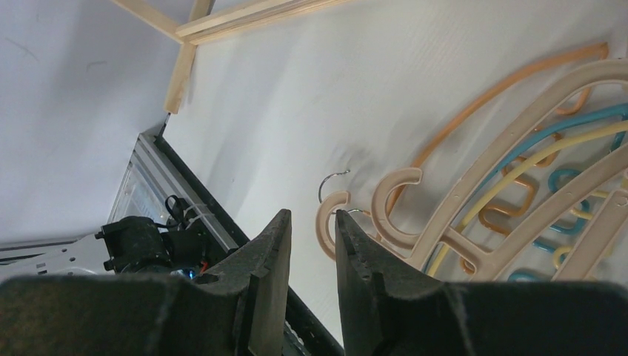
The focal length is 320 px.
Q: Do we move right or left to line up with the metal hook near (334, 174)?
A: right
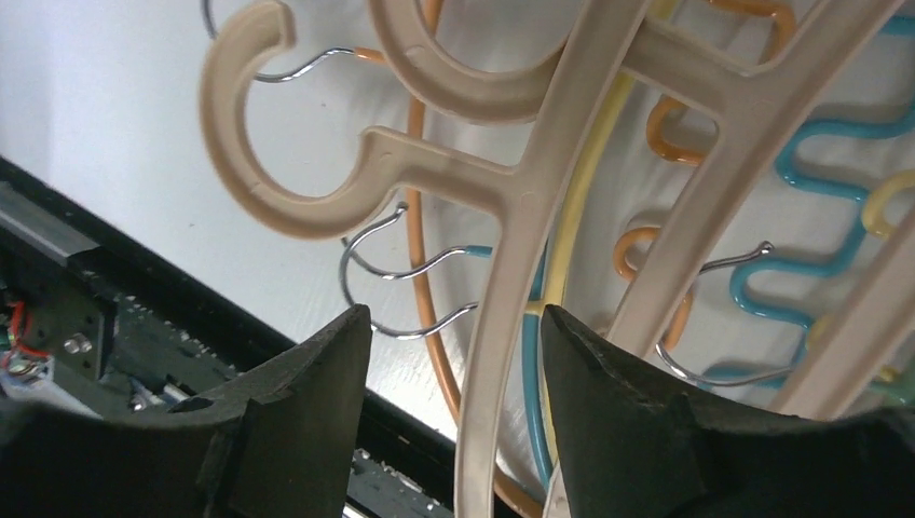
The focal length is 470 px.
Q: Do we move right or left to line up with the metal hook near (732, 261)?
A: right
